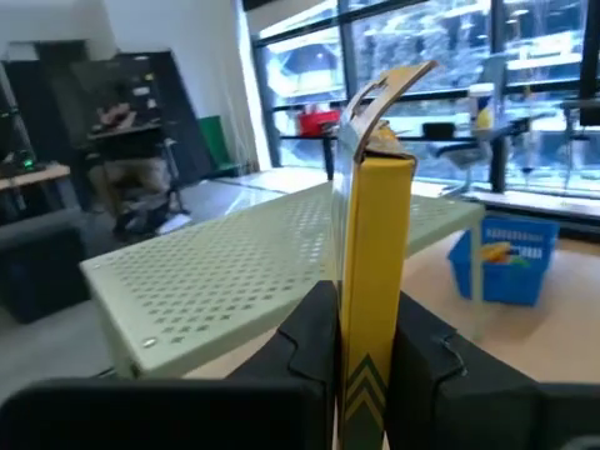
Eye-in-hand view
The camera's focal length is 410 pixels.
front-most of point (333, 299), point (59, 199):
point (333, 299)
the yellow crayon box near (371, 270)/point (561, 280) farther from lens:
point (561, 280)
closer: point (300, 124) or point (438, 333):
point (438, 333)
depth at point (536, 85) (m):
2.77
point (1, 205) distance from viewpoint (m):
2.75
